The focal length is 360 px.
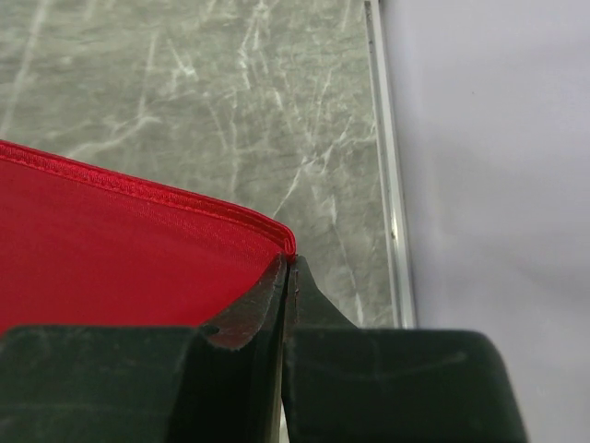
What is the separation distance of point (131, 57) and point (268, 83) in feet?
0.476

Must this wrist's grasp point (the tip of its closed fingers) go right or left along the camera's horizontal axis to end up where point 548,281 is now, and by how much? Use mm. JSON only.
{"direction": "right", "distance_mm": 180}

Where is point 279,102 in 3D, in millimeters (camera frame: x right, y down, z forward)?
(-24, -129, 400)

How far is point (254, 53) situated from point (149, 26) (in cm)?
11.3

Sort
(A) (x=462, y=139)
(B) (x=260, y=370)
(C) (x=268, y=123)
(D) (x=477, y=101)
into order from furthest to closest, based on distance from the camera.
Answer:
(C) (x=268, y=123)
(A) (x=462, y=139)
(D) (x=477, y=101)
(B) (x=260, y=370)

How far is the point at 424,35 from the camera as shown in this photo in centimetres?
38.8

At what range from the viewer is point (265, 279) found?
11.4 centimetres

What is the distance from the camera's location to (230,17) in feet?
1.314

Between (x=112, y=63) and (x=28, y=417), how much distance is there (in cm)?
42.3

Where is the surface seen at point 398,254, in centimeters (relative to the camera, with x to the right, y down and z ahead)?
(10.9, 3.9, 40.8)

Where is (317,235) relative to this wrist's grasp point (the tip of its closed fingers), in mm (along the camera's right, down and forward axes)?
(22, -1, 242)

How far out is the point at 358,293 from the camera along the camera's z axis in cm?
39.2

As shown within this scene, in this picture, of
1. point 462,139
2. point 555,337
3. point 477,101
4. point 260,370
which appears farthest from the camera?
point 462,139

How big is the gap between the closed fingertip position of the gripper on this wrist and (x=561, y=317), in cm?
21.3

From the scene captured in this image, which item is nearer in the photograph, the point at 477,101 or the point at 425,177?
the point at 477,101

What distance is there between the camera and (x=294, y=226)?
0.388 metres

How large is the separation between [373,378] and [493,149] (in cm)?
31.7

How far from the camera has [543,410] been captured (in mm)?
267

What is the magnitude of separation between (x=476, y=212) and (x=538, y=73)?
12.2cm

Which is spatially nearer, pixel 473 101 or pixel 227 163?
pixel 473 101

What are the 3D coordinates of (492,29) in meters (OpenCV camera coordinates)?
(0.154, -0.153, 0.290)

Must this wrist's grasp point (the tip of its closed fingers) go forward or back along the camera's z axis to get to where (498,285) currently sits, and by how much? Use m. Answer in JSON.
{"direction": "forward", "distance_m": 0.155}

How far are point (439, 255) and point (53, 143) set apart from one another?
16.15 inches

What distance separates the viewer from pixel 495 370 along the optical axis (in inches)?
1.25

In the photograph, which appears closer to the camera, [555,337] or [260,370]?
[260,370]

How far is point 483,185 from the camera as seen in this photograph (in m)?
0.314

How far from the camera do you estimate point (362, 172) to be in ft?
1.342
